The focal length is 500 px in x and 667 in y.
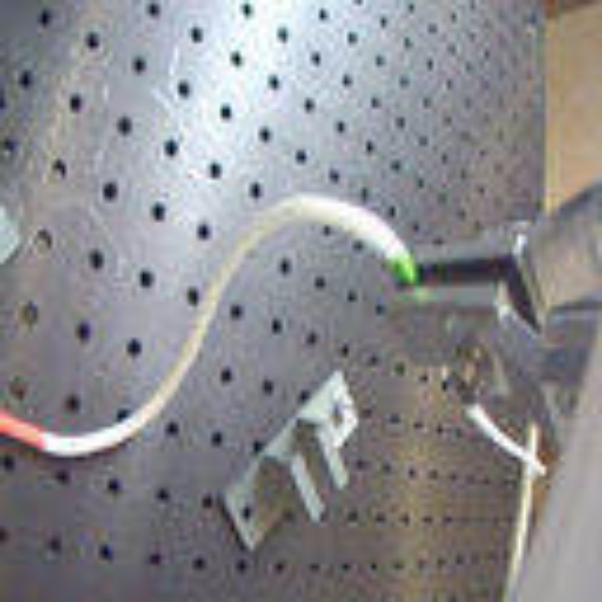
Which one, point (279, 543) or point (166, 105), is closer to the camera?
point (166, 105)

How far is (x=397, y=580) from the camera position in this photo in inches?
12.67

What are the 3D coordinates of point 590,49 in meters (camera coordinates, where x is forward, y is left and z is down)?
(1.005, -0.688, -0.465)

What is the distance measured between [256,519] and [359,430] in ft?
0.267

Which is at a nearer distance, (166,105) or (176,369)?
(176,369)

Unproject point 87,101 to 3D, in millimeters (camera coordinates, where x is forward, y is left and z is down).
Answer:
(203, 99, -70)

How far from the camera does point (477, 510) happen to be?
378 millimetres

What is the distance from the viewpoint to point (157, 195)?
0.737 ft

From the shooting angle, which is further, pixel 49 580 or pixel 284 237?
pixel 284 237

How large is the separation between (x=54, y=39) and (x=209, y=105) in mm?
82

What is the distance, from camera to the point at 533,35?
18.02 inches

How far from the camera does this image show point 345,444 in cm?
29.3

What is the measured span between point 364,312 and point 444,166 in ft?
0.381

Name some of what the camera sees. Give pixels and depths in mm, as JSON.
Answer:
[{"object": "wide U-shaped fixture", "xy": [298, 467], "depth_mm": 237}]

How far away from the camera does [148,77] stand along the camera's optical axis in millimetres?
220

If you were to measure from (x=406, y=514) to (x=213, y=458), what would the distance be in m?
0.156

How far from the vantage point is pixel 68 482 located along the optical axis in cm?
20.0

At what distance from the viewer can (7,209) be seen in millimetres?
182
